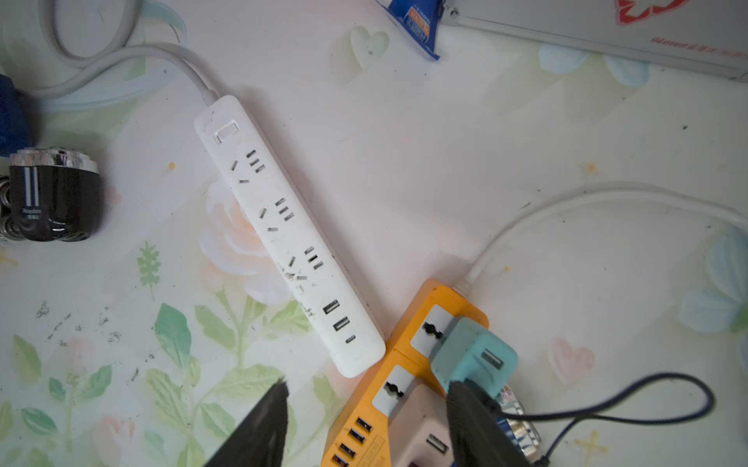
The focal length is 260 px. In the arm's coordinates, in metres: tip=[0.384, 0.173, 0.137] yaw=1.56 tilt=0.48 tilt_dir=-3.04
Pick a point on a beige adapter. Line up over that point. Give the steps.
Beige adapter: pixel (419, 427)
Where the gripper would land: (377, 311)
Gap right in the image ≈ 0.025 m
Gap up in the image ≈ -0.044 m
Image right, in the arm's axes = (cos(yaw), sin(yaw)) = (cos(1.56), sin(1.56)) = (0.011, 1.000)
Image up, in the arm's axes = (-sin(yaw), cos(yaw)) = (-1.000, 0.011)
Move = gap right × image right + gap up × image up = 0.025 × (0.011, 1.000) + (-0.044) × (-1.000, 0.011) = (0.044, 0.025) m
New position = tip + move = (0.384, 0.173) + (0.044, 0.025) = (0.428, 0.198) m
Length of the move = √(0.044² + 0.025²) = 0.051 m
Lined up already (within 0.02 m)? 0.051 ≥ 0.02, so no
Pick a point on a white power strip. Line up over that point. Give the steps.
White power strip: pixel (230, 132)
Where the gripper would land: (377, 311)
Gap right in the image ≈ -0.115 m
Gap up in the image ≈ 0.134 m
Image right, in the arm's axes = (cos(yaw), sin(yaw)) = (cos(1.56), sin(1.56)) = (0.011, 1.000)
Image up, in the arm's axes = (-sin(yaw), cos(yaw)) = (-1.000, 0.011)
Move = gap right × image right + gap up × image up = -0.115 × (0.011, 1.000) + 0.134 × (-1.000, 0.011) = (-0.135, -0.114) m
New position = tip + move = (0.384, 0.173) + (-0.135, -0.114) = (0.249, 0.059) m
Length of the move = √((-0.135)² + (-0.114)²) = 0.177 m
Lined up already (within 0.02 m)? 0.177 ≥ 0.02, so no
